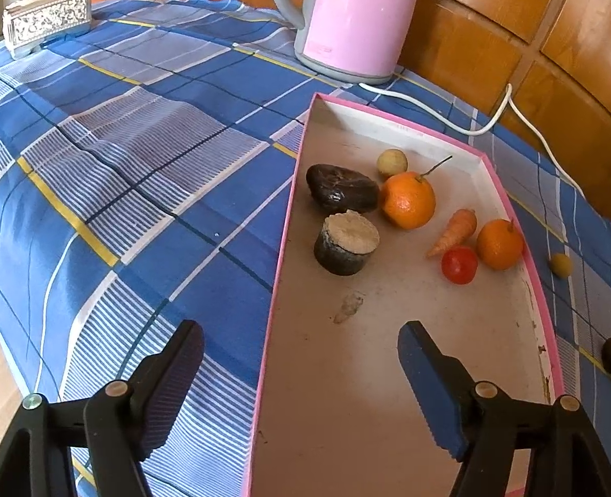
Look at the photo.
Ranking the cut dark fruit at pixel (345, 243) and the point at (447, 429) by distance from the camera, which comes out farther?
The cut dark fruit at pixel (345, 243).

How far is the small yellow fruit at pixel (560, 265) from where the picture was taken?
25.4 cm.

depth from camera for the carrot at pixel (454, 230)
22.1 cm.

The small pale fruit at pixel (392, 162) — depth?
24.1 cm.

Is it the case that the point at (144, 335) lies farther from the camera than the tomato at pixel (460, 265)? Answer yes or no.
No.

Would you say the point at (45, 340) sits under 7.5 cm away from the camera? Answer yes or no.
No.

